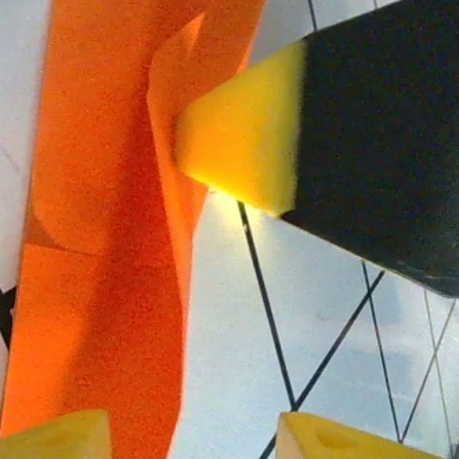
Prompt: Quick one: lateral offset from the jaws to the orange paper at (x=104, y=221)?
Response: left 22 mm

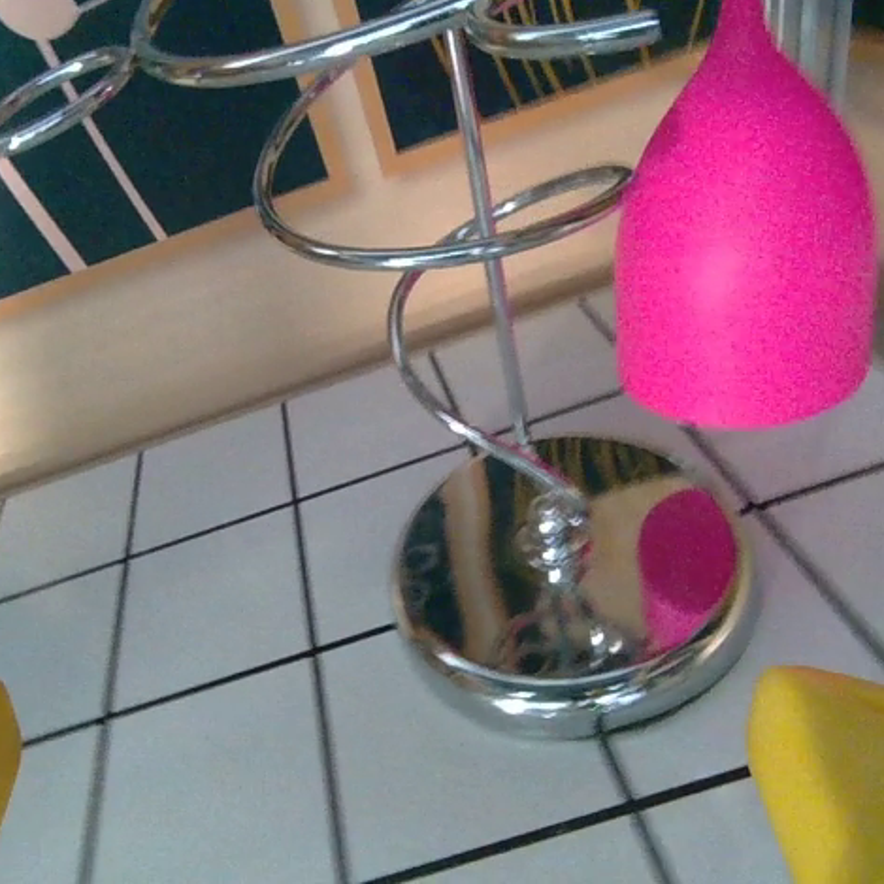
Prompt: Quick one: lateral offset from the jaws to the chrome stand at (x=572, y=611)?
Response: right 78 mm

